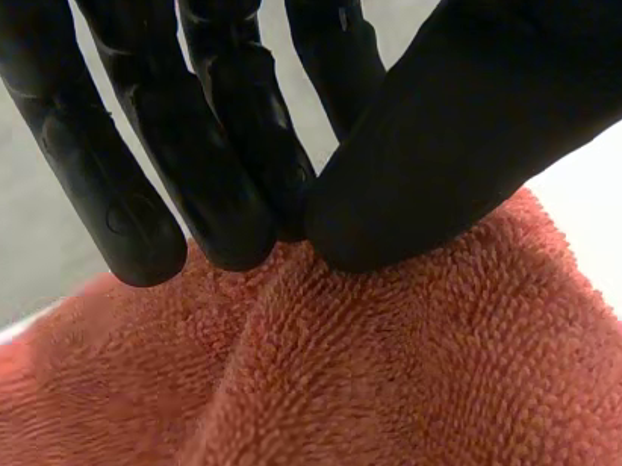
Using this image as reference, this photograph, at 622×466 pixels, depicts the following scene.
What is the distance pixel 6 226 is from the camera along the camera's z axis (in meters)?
0.58

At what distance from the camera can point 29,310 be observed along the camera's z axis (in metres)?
0.60

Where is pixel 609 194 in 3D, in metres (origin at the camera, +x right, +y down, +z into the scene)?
(0.204, -0.026, 0.410)

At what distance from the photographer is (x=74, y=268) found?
60.8 centimetres

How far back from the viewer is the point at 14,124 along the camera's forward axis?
1.840ft

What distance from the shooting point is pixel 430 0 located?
0.69 metres

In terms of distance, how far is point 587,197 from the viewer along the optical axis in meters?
0.42

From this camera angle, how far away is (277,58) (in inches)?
25.20

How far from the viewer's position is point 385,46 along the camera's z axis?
2.241 feet

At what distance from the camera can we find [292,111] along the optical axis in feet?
2.16

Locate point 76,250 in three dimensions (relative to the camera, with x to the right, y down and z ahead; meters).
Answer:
(-0.240, 0.018, 0.605)
